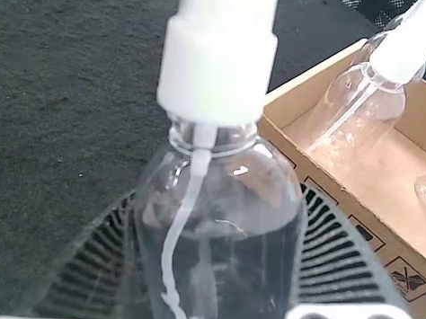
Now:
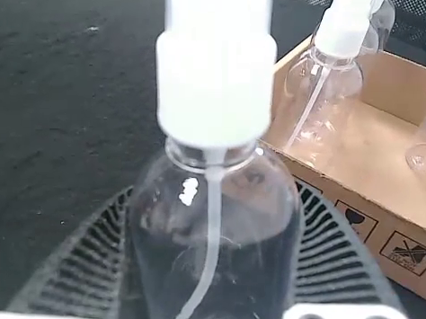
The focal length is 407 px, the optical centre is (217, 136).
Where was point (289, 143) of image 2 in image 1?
[312, 147]
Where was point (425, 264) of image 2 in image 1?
[418, 293]
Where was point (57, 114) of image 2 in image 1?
[88, 64]
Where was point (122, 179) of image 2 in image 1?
[143, 144]
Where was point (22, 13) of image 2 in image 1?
out of view
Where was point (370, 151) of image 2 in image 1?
[383, 171]
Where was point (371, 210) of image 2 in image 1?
[382, 232]
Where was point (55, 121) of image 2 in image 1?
[85, 71]
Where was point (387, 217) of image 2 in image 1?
[396, 243]
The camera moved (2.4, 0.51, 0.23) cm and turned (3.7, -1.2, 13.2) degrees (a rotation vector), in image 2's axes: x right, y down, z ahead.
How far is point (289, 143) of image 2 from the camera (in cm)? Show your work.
Same point in image 1: (312, 147)
Lens distortion: small
Without the rotation = (312, 147) rotated by (-3.7, 1.2, -13.2) degrees = (324, 150)
Disparity in x = 324 − 289 = 35 px
Pixels from centre = 324 − 217 = 107 px
Depth = (focal length × move right − pixels from centre × move ahead) / disparity = (407 × 2.4 − 107 × 0.23) / 35 = (976.8 − 24.61) / 35 = 952.19 / 35 = 27.2 cm
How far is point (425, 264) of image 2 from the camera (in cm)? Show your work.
Same point in image 1: (418, 293)
Lens distortion: small
Without the rotation = (418, 293) rotated by (-3.7, 1.2, -13.2) degrees = (468, 272)
Disparity in x = 468 − 425 = 43 px
Pixels from centre = 468 − 217 = 251 px
Depth = (focal length × move right − pixels from centre × move ahead) / disparity = (407 × 2.4 − 251 × 0.23) / 43 = (976.8 − 57.73) / 43 = 919.07 / 43 = 21.4 cm
